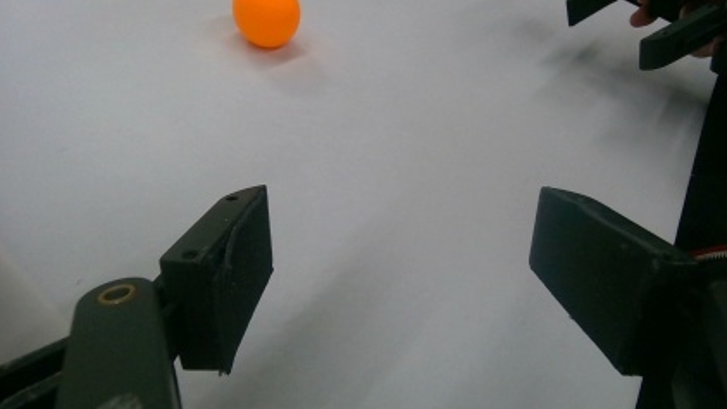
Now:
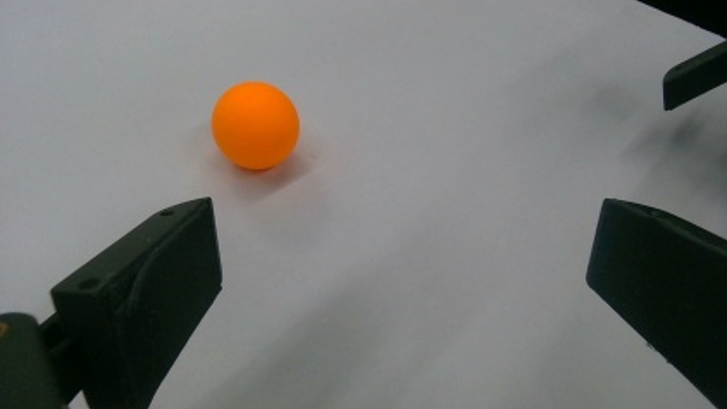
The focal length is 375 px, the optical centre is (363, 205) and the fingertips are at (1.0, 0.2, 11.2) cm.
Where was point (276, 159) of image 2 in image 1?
[282, 39]
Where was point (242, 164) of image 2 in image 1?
[257, 39]
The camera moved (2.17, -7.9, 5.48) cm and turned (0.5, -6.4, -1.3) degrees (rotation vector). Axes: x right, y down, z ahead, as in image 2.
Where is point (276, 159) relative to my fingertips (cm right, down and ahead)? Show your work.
Same point in image 1: (282, 39)
Lens distortion: small
Corrected for the turn = (282, 39) rotated by (-0.5, 6.4, 1.3) degrees = (329, 44)
Parallax in y = 44 - 159 = -115 px
Pixels from centre = 44 - 205 = -161 px
Depth = (focal length * move down - pixels from centre * move ahead) / parallax = (375 * (-7.9) - (-161) * 5.48) / (-115) = (-2962.5 - (-882.28)) / (-115) = -2080.22 / (-115) = 18.1 cm
Right of the camera = (x - centre x) * depth / focal length = (276 - 363) * 18.1 / 375 = -4.2 cm
Down from the camera = (y - centre y) * depth / focal length = (159 - 205) * 18.1 / 375 = -2.2 cm
Offset = (right, down, depth) - fingertips = (-4.2, -2.2, 18.1) - (1.0, 0.2, 11.2) = (-5.2, -2.4, 6.9) cm
Between the fingers? no
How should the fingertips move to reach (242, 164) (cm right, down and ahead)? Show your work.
Same point in image 1: (257, 39)
Lens distortion: small
Corrected for the turn = (257, 39) rotated by (-0.5, 6.4, 1.3) degrees = (305, 45)
Parallax in y = 45 - 164 = -119 px
Pixels from centre = 45 - 205 = -160 px
Depth = (focal length * move down - pixels from centre * move ahead) / parallax = (375 * (-7.9) - (-160) * 5.48) / (-119) = (-2962.5 - (-876.8)) / (-119) = -2085.7 / (-119) = 17.5 cm
Right of the camera = (x - centre x) * depth / focal length = (242 - 363) * 17.5 / 375 = -5.6 cm
Down from the camera = (y - centre y) * depth / focal length = (164 - 205) * 17.5 / 375 = -1.9 cm
Offset = (right, down, depth) - fingertips = (-5.6, -1.9, 17.5) - (1.0, 0.2, 11.2) = (-6.6, -2.1, 6.3) cm
Between the fingers? no
